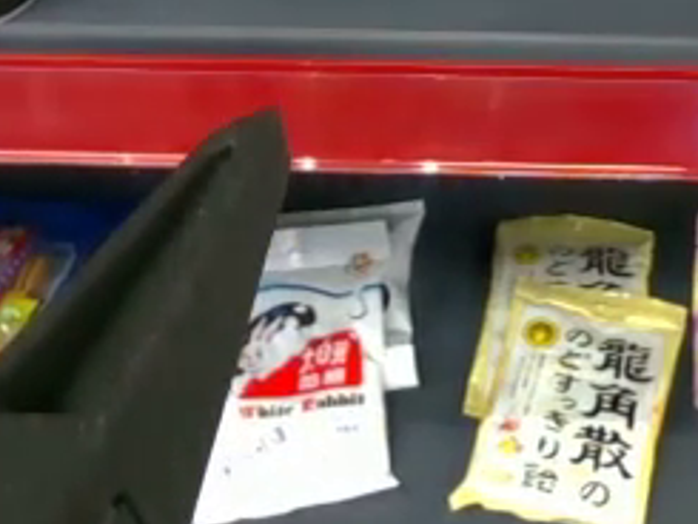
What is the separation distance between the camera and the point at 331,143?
341mm

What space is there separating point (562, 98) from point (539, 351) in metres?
0.417

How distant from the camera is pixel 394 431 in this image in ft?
2.333

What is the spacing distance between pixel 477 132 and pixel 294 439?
0.419 meters

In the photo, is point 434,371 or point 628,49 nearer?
point 628,49

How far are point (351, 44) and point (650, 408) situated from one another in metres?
0.433

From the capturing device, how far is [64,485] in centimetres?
8.2

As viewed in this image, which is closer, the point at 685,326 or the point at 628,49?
the point at 628,49

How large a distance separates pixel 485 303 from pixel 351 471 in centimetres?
17.5

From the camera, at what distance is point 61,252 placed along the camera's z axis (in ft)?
2.811

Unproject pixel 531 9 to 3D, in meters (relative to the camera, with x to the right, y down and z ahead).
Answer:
(0.065, -0.090, 0.328)

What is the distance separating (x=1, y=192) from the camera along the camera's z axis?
91.3 centimetres

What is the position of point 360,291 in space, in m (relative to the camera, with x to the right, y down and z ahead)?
(0.014, 0.023, 0.740)

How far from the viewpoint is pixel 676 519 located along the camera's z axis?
2.051 ft

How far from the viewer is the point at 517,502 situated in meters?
0.640

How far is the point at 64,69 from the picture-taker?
0.356m

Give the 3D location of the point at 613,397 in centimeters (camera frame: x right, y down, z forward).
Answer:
(19.2, 9.9, 66.8)

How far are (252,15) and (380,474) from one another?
1.349 ft

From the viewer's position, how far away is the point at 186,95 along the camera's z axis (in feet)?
1.138

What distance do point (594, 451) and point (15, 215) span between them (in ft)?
1.754

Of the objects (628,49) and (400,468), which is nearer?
(628,49)
